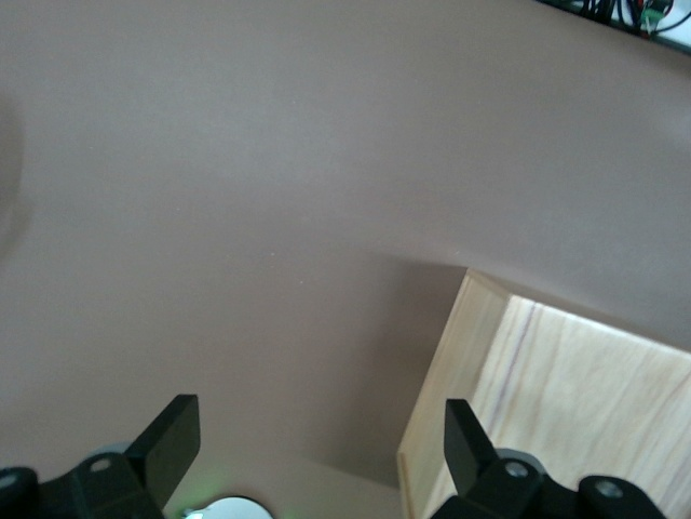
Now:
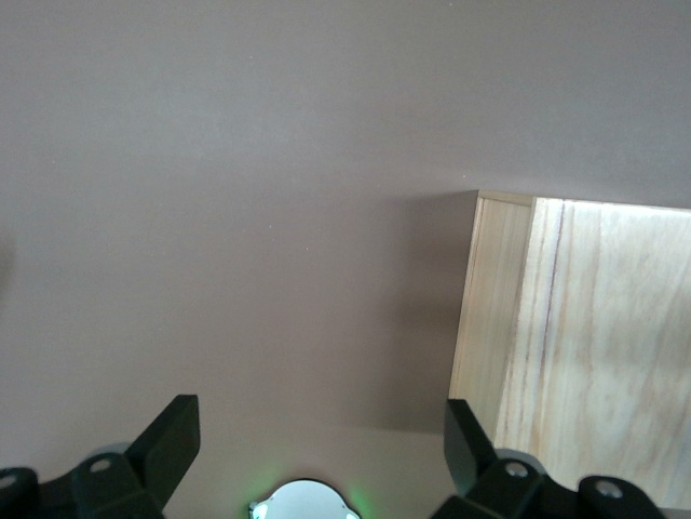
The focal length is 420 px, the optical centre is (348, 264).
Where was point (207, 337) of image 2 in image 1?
[188, 341]
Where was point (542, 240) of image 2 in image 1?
[509, 333]
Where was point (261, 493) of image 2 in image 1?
[199, 502]
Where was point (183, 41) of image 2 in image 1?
[237, 73]
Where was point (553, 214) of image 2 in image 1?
[522, 313]
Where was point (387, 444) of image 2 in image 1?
[329, 482]
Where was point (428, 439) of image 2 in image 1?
[367, 485]
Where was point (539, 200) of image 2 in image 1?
[513, 297]
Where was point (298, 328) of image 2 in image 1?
[274, 352]
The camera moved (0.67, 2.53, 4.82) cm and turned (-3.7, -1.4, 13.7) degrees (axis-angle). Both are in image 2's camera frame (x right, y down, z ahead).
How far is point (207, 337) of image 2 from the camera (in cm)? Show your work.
In image 1: (188, 341)
Lens distortion: small
With the camera's turn undone = (188, 341) rotated by (3.7, 1.4, -13.7) degrees = (220, 347)
Disparity in x = 220 - 207 = 13 px
Pixels from centre = 220 - 348 = -128 px
Depth = (focal length * move right - pixels from centre * move ahead) / disparity = (420 * 0.67 - (-128) * 4.82) / 13 = (281.4 - (-616.96)) / 13 = 898.36 / 13 = 69.1 cm
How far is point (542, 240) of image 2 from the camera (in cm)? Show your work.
In image 1: (509, 333)
Lens distortion: small
With the camera's turn undone = (509, 333) rotated by (3.7, 1.4, -13.7) degrees = (529, 265)
Disparity in y = 265 - 240 = 25 px
Pixels from centre = 265 - 264 = 1 px
Depth = (focal length * move down - pixels from centre * move ahead) / disparity = (420 * 2.53 - 1 * 4.82) / 25 = (1062.6 - 4.82) / 25 = 1057.78 / 25 = 42.3 cm
